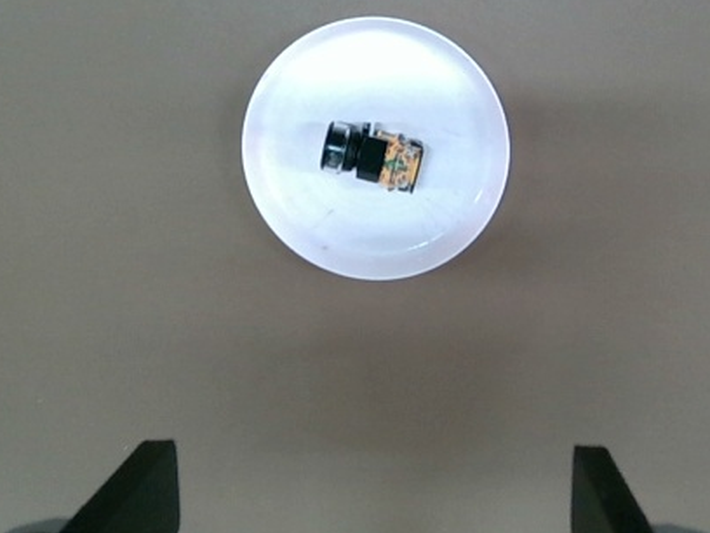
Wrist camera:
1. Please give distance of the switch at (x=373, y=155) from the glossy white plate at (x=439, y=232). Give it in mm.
81 mm
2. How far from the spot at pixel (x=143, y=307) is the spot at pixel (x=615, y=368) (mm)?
373 mm
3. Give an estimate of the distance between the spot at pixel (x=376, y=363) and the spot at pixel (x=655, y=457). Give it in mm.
246 mm
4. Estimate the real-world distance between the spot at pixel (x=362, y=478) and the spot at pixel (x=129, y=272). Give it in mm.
254 mm
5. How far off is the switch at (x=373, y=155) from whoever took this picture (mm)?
451 mm
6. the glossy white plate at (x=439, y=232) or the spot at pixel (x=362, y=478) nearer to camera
the glossy white plate at (x=439, y=232)
